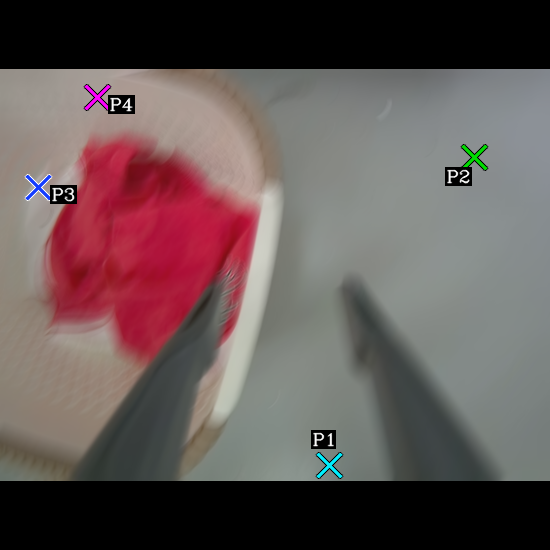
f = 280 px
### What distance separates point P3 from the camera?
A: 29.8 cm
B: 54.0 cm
A

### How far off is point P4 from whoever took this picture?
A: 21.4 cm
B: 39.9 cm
A

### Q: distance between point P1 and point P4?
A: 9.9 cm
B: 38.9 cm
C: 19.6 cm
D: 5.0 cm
B

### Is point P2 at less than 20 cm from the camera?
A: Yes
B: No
B

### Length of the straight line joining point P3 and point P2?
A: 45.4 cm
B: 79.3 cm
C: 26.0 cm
A

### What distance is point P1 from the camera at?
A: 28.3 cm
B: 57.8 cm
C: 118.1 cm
A

